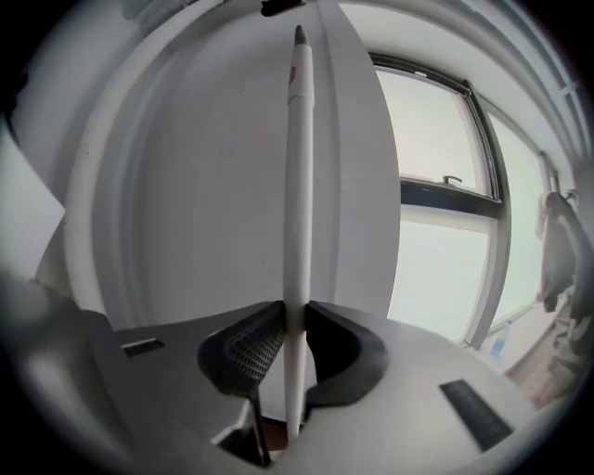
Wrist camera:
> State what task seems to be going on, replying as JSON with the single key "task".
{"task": "holding a white pen upright in a gripper"}
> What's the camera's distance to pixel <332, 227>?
199 millimetres
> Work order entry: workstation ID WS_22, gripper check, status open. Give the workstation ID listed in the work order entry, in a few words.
WS_22
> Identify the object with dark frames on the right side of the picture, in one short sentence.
It is a window with dark frames and bright panes.
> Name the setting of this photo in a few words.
Indoor room with windows
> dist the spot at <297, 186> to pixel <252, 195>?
157 millimetres
